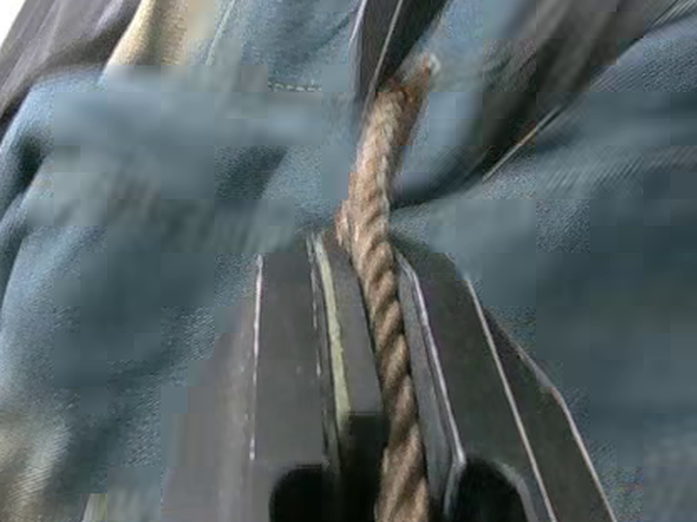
In this image, which is closer: point (660,484) or point (515,345)? -> Point (515,345).
Are the camera and point (577,296) separated by more than 7 centimeters? -> Yes.
Could you check if point (424,325) is closer to the camera than 4 centimeters? -> No.
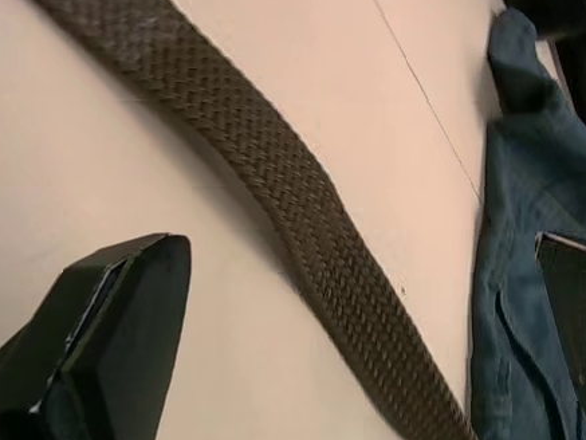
In this image, which is closer: point (319,271) or point (474,349)? -> Point (319,271).
Are the camera and point (89,98) separated by more than 20 centimeters? -> No.
Could you check if point (455,329) is closer to the camera than 14 centimeters? -> No.
